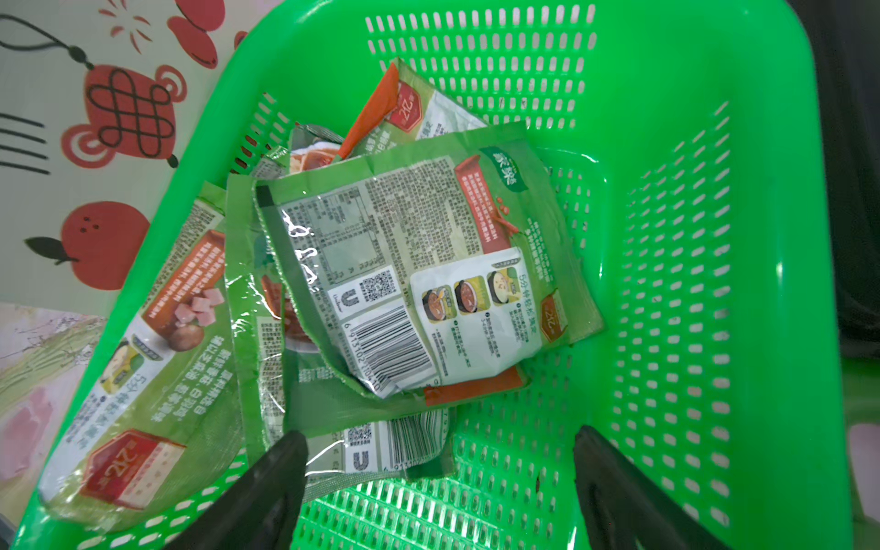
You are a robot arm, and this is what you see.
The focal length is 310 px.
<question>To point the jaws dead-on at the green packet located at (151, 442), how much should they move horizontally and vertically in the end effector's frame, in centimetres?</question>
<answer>left: 12.0 cm, down: 3.0 cm</answer>
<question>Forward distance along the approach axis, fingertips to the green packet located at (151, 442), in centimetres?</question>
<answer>2.1 cm</answer>
